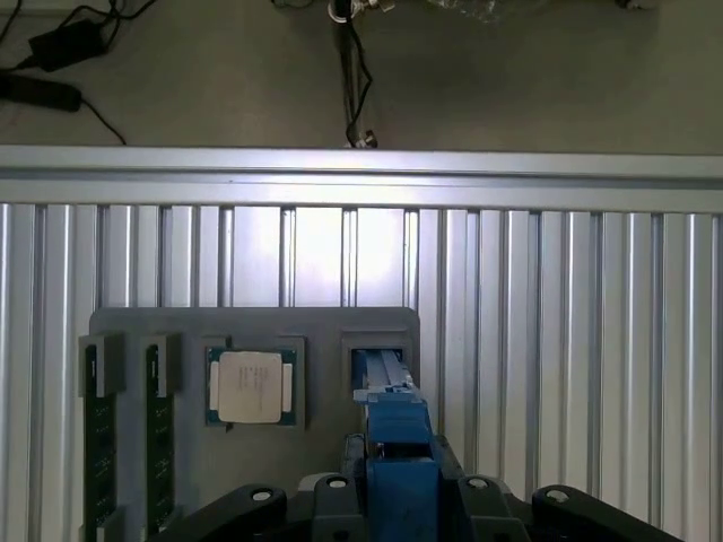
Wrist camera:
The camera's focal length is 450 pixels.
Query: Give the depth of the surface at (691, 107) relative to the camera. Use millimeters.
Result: 1151 mm
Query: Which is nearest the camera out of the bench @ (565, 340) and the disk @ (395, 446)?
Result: the disk
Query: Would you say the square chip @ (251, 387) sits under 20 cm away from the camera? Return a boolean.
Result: false
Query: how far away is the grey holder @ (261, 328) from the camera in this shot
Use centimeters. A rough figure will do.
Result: 28 cm
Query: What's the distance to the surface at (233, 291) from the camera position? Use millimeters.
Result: 284 mm
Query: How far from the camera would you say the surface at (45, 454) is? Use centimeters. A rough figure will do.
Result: 28 cm
